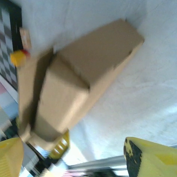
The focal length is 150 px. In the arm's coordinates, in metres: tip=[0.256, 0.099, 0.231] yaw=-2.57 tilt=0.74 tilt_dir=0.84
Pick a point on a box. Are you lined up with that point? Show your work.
Box: pixel (95, 62)
Going straight down, the gripper lands at: (166, 45)
Gap right in the image: about -0.043 m
Gap up in the image: about 0.010 m (as if seen from straight overhead; perspective puts the point's pixel below the landing spot)
Image right, in the arm's axes = (cos(yaw), sin(yaw)) = (cos(-2.57), sin(-2.57)) = (-0.841, -0.541)
Image up, in the arm's axes = (-sin(yaw), cos(yaw)) = (0.541, -0.841)
Move = gap right * image right + gap up * image up = -0.043 * (-0.841, -0.541) + 0.010 * (0.541, -0.841) = (0.042, 0.015) m
Goal = tip + move = (0.256, 0.099) + (0.042, 0.015) = (0.298, 0.114) m
Length of the move = sqrt(0.042^2 + 0.015^2) = 0.045 m
Lined up (within 0.02 m)? 0.045 >= 0.02, so no
